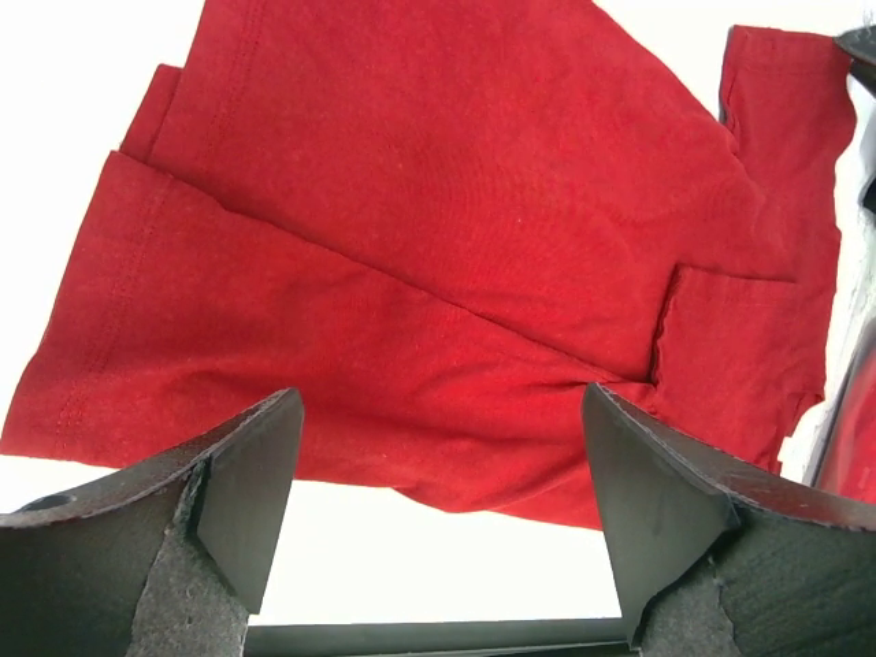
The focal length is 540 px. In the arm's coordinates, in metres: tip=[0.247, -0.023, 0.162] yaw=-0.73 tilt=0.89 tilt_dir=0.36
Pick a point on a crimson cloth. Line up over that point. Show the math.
Crimson cloth: pixel (430, 215)
Where the gripper would land: (303, 338)
Error right in the image ≈ 0.076 m
Error up in the image ≈ 0.065 m
Image right, in the arm's axes = (cos(yaw), sin(yaw)) = (cos(-0.73), sin(-0.73)) = (0.745, -0.667)
Image up, in the arm's axes = (-sin(yaw), cos(yaw)) = (0.667, 0.745)
Move = error right × image right + error up × image up = 0.076 × (0.745, -0.667) + 0.065 × (0.667, 0.745) = (0.100, -0.002) m
Goal = tip + move = (0.247, -0.023) + (0.100, -0.002) = (0.347, -0.025) m
Distance to move = √(0.100² + (-0.002)²) = 0.100 m
Lined up before the move (within 0.02 m)? 0.100 ≥ 0.02, so no
